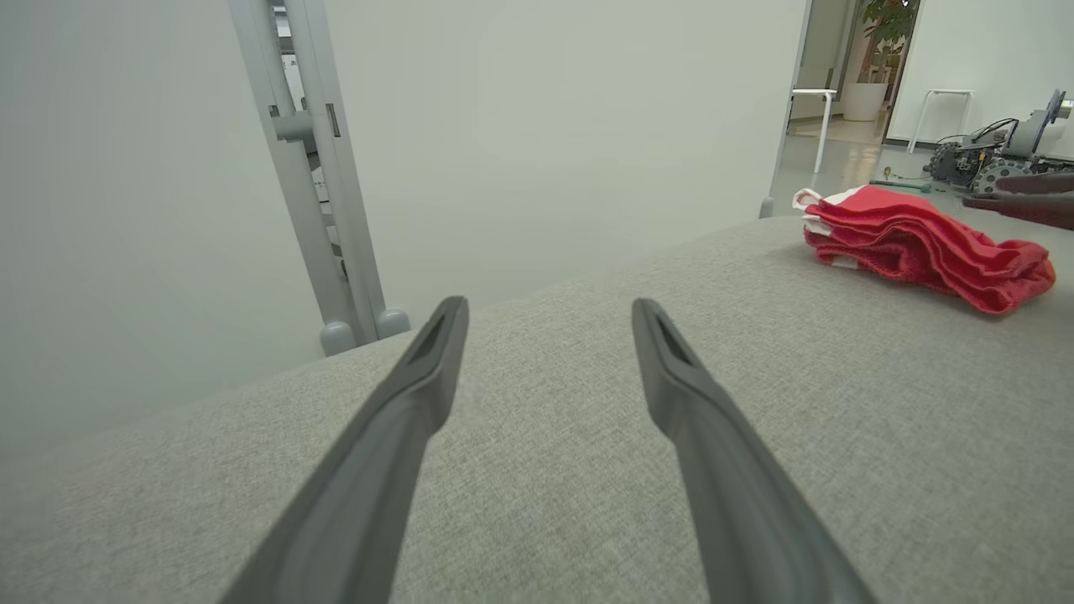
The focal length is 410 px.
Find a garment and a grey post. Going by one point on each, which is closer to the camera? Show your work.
Garment: pixel (922, 248), depth ≈ 27.1 cm
Grey post: pixel (310, 175), depth ≈ 45.8 cm
Depths: 27.1 < 45.8
Answer: garment
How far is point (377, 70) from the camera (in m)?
0.447
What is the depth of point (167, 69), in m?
0.361
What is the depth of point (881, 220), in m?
0.289
